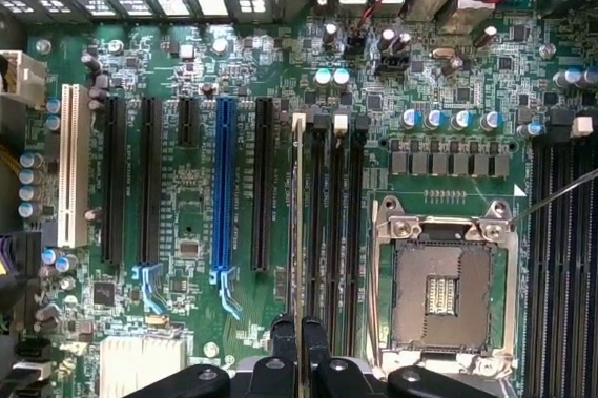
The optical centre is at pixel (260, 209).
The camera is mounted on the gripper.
Give three numbers, x, y, z, in m: the position of the square processor socket relative to the camera, with axes x right, y up, z backward. -> [0.094, -0.045, -0.216]
